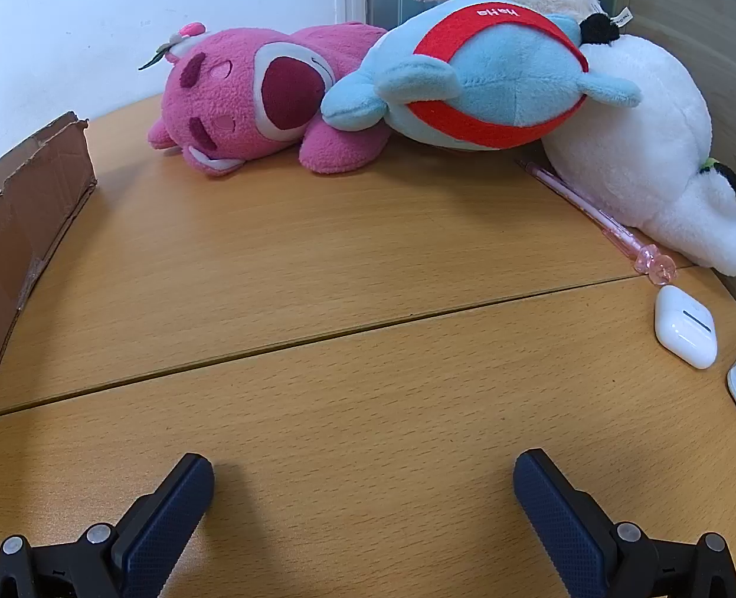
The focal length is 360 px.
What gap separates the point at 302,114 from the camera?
224mm

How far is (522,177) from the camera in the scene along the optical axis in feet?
0.80

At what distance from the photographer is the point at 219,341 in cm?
14.0

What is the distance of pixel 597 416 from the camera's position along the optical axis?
0.378 ft

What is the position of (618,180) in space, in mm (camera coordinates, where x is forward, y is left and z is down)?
(173, -149, -78)

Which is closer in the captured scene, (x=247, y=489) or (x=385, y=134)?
(x=247, y=489)

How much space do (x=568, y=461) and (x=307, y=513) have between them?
3.56 inches

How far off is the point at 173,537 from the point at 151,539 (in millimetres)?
11

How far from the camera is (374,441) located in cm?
11.2

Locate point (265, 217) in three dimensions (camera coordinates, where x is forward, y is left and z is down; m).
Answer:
(0.202, 0.059, -0.048)

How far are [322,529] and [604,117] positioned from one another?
0.746 ft

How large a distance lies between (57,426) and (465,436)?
0.17m

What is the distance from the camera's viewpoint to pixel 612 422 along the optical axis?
113 millimetres

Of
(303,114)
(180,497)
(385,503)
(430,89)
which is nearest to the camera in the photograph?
(180,497)

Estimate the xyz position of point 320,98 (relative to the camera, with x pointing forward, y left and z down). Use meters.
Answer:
(0.222, 0.032, -0.140)

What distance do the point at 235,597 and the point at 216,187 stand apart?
0.786 feet

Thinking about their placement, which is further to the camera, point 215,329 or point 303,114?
point 303,114

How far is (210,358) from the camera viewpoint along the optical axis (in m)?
0.13

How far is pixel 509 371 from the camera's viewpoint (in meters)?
0.13

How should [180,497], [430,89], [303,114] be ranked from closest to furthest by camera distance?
[180,497] → [430,89] → [303,114]

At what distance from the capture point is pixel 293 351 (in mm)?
137

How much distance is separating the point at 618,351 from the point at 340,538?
0.461ft

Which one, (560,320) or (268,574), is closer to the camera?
(268,574)
